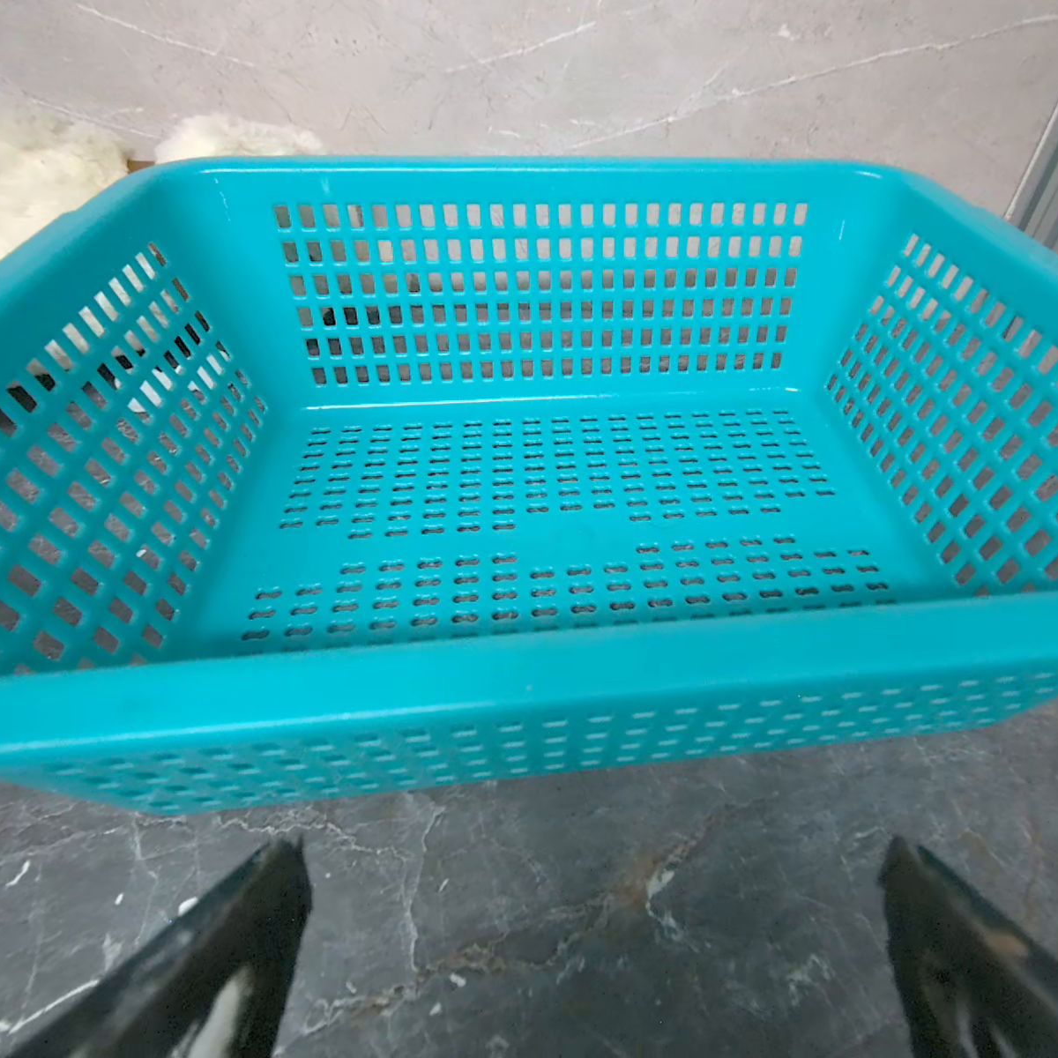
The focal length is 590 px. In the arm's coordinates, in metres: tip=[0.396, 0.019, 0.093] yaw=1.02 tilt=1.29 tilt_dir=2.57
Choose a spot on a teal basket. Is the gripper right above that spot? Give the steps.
Teal basket: at (611, 681)
Where the gripper would land: (591, 995)
Error right in the picture ~ 0.000 m
Error up in the picture ~ 0.020 m
Picture right, in the arm's axes = (cos(yaw), sin(yaw)) = (cos(1.02), sin(1.02)) = (0.523, 0.852)
Picture up, in the arm's axes = (-sin(yaw), cos(yaw)) = (-0.852, 0.523)
Move = error right * picture right + error up * picture up = 0.000 * (0.523, 0.852) + 0.020 * (-0.852, 0.523) = (-0.017, 0.010) m
New position = tip + move = (0.396, 0.019) + (-0.017, 0.010) = (0.379, 0.029) m
Distance to move = sqrt((-0.017)**2 + 0.010**2) = 0.01972 m
Lined up (within 0.02 m)? 0.01972 < 0.02, so yes
